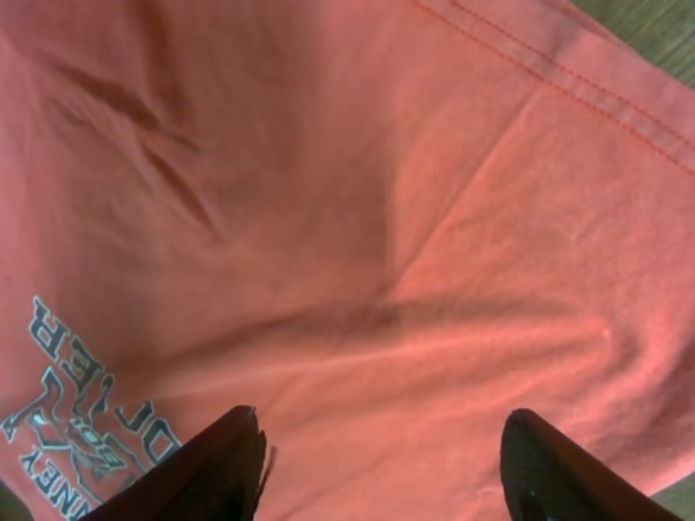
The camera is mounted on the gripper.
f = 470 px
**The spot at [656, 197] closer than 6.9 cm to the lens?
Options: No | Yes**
No

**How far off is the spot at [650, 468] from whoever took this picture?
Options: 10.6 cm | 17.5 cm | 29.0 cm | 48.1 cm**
17.5 cm

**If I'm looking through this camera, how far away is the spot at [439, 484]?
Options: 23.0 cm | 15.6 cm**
23.0 cm

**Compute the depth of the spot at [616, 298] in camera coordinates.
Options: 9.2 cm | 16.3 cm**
16.3 cm

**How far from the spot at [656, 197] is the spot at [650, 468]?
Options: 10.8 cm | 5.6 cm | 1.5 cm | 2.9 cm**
10.8 cm

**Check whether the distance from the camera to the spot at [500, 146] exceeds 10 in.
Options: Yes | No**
No

